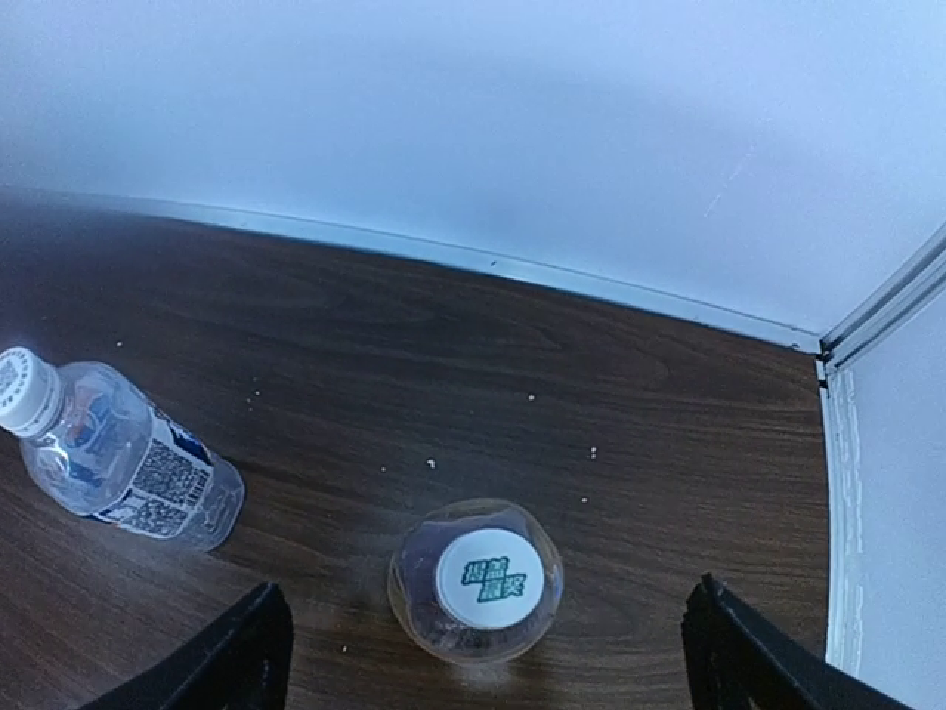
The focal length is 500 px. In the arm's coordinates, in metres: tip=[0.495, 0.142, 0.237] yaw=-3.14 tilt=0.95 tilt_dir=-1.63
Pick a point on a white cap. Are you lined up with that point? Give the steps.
White cap: at (491, 576)
Going straight down, the gripper lands at: (476, 621)
Offset right in the picture ≈ 0.004 m
Offset up in the picture ≈ 0.013 m
Picture right, in the arm's axes = (cos(yaw), sin(yaw)) = (cos(-3.14), sin(-3.14)) = (-1.000, -0.002)
Picture up, in the arm's axes = (-sin(yaw), cos(yaw)) = (0.002, -1.000)
Move = offset right × picture right + offset up × picture up = 0.004 × (-1.000, -0.002) + 0.013 × (0.002, -1.000) = (-0.004, -0.013) m
Target = tip + move = (0.495, 0.142) + (-0.004, -0.013) = (0.491, 0.129) m
Distance to move = √((-0.004)² + (-0.013)²) = 0.014 m
Lined up (within 0.02 m)? 0.014 < 0.02, so yes
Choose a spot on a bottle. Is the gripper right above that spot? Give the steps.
Bottle: at (110, 457)
Going straight down, the gripper lands at: (476, 621)
Offset right in the picture ≈ -0.149 m
Offset up in the picture ≈ 0.047 m
Picture right, in the arm's axes = (cos(yaw), sin(yaw)) = (cos(-3.14), sin(-3.14)) = (-1.000, -0.002)
Picture up, in the arm's axes = (-sin(yaw), cos(yaw)) = (0.002, -1.000)
Move = offset right × picture right + offset up × picture up = -0.149 × (-1.000, -0.002) + 0.047 × (0.002, -1.000) = (0.149, -0.047) m
Target = tip + move = (0.495, 0.142) + (0.149, -0.047) = (0.644, 0.095) m
Distance to move = √(0.149² + (-0.047)²) = 0.156 m
Lined up (within 0.02 m)? 0.156 ≥ 0.02, so no
